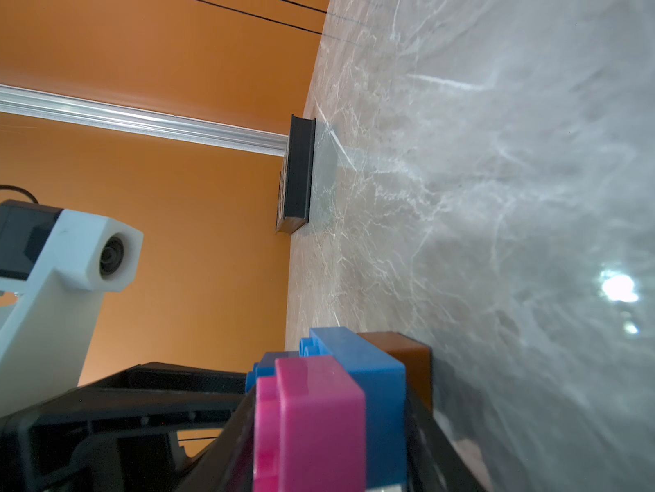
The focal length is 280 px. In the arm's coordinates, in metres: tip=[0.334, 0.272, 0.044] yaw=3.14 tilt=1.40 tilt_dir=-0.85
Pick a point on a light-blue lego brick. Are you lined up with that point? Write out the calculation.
Light-blue lego brick: at (372, 367)
Where the gripper would land if lowered vertically: (430, 394)
Offset right in the picture ≈ 0.019 m, ignoring height (the point only appears left of the landing spot because of the viewpoint)
Offset up in the picture ≈ 0.010 m
Picture right, in the arm's axes = (cos(yaw), sin(yaw)) = (cos(3.14), sin(3.14)) = (-1.000, 0.002)
Picture up, in the arm's axes = (-sin(yaw), cos(yaw)) = (-0.002, -1.000)
Move = offset right × picture right + offset up × picture up = 0.019 × (-1.000, 0.002) + 0.010 × (-0.002, -1.000) = (-0.019, -0.010) m
New position = tip + move = (0.334, 0.272) + (-0.019, -0.010) = (0.315, 0.262) m
Distance to move = √((-0.019)² + (-0.010)²) = 0.021 m
Lined up (within 0.02 m)? 0.021 ≥ 0.02, so no
